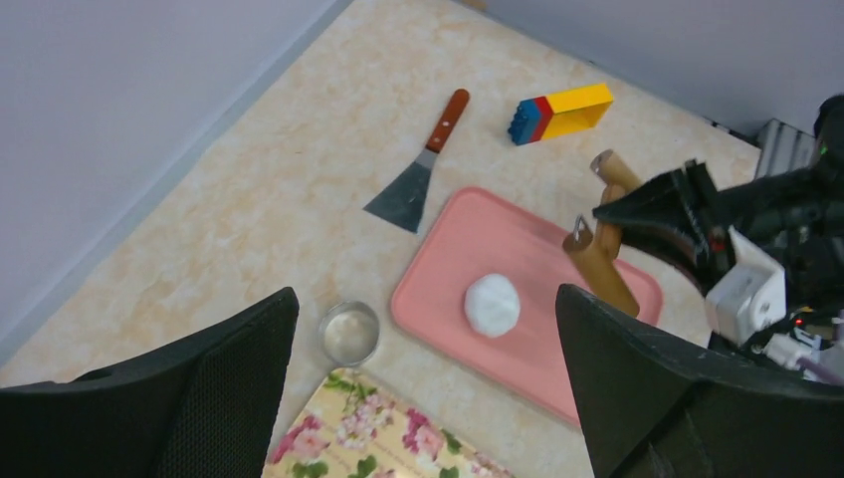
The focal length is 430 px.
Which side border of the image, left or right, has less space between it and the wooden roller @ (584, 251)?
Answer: Right
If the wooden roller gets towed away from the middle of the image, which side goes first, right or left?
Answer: Right
